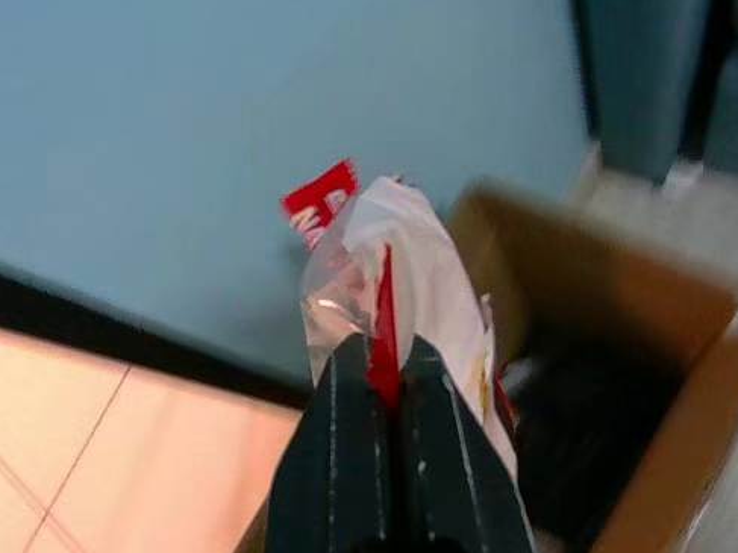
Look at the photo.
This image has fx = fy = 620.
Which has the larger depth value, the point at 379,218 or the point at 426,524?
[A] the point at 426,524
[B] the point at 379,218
[B]
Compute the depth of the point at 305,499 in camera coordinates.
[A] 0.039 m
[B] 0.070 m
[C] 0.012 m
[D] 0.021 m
[B]
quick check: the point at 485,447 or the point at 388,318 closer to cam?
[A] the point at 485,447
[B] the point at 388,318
[A]
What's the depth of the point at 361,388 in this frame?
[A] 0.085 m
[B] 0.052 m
[A]
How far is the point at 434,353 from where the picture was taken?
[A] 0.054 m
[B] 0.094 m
[B]
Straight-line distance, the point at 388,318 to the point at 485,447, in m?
0.029 m
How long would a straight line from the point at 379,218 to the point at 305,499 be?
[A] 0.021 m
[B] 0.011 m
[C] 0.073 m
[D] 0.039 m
[C]
